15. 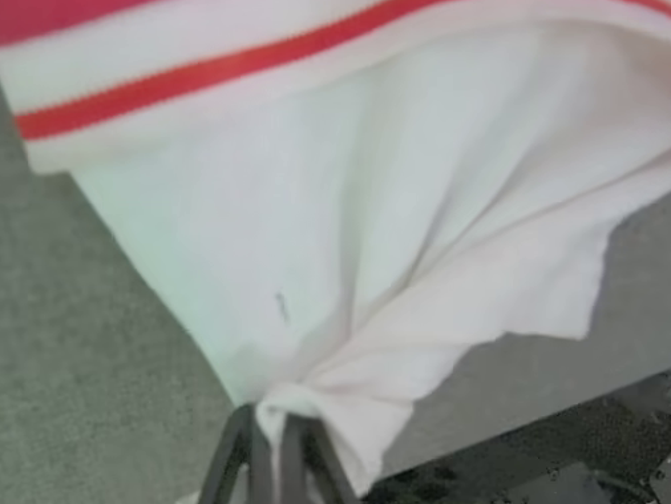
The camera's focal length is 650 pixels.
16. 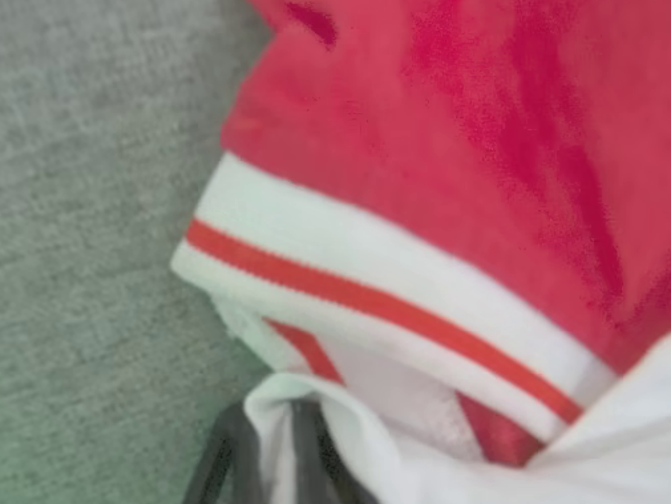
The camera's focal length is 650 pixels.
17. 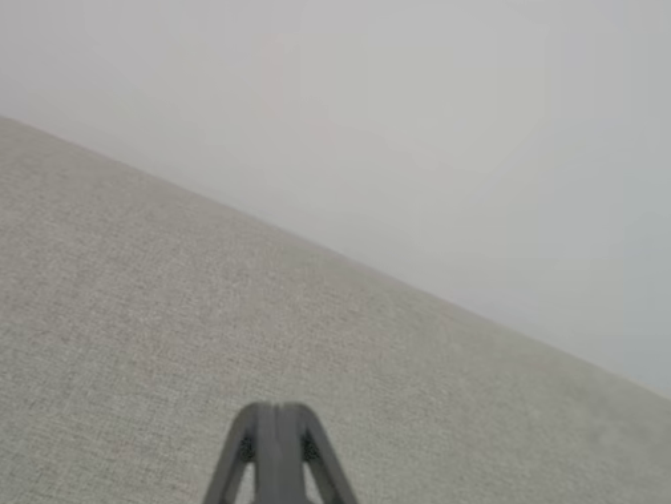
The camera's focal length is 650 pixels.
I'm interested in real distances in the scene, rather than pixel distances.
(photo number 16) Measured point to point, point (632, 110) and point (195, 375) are 8 centimetres apart.
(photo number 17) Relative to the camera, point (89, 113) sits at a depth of 63 centimetres.
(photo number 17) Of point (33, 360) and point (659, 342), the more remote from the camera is point (659, 342).
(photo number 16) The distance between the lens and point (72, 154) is 9 centimetres.
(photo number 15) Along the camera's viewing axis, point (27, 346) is 11 centimetres out.
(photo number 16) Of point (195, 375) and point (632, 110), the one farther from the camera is point (632, 110).
